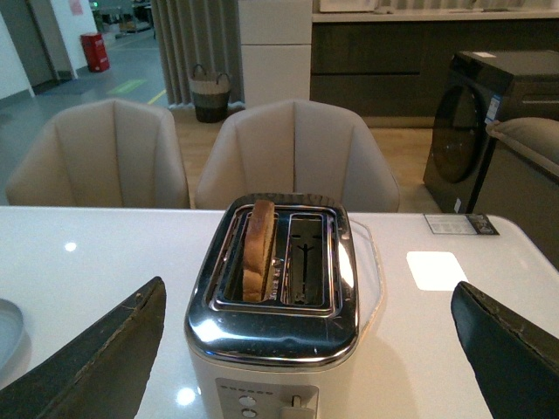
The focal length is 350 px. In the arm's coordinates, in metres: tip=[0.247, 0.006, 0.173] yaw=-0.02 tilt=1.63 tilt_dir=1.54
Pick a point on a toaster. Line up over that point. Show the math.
Toaster: pixel (275, 337)
Going straight down, the gripper lands: below the image
Gap right in the image ~ -0.013 m
Gap up in the image ~ 0.115 m
Image right, in the arm's axes = (cos(yaw), sin(yaw)) = (cos(-0.02), sin(-0.02)) = (1.000, -0.020)
Image up, in the arm's axes = (-sin(yaw), cos(yaw)) = (0.020, 1.000)
Move = gap right * image right + gap up * image up = -0.013 * (1.000, -0.020) + 0.115 * (0.020, 1.000) = (-0.011, 0.115) m
Target = tip + move = (0.247, 0.006) + (-0.011, 0.115) = (0.236, 0.121) m
Length of the move = sqrt((-0.011)**2 + 0.115**2) = 0.116 m
Lined up before moving (within 0.02 m)? 0.116 >= 0.02, so no
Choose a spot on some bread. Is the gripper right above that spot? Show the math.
Bread: pixel (258, 249)
Going straight down, the gripper lands: below the image
Gap right in the image ~ -0.029 m
Gap up in the image ~ 0.181 m
Image right, in the arm's axes = (cos(yaw), sin(yaw)) = (cos(-0.02), sin(-0.02)) = (1.000, -0.020)
Image up, in the arm's axes = (-sin(yaw), cos(yaw)) = (0.020, 1.000)
Move = gap right * image right + gap up * image up = -0.029 * (1.000, -0.020) + 0.181 * (0.020, 1.000) = (-0.025, 0.182) m
Target = tip + move = (0.247, 0.006) + (-0.025, 0.182) = (0.222, 0.188) m
Length of the move = sqrt((-0.025)**2 + 0.182**2) = 0.184 m
Lined up (within 0.02 m)? 0.184 >= 0.02, so no
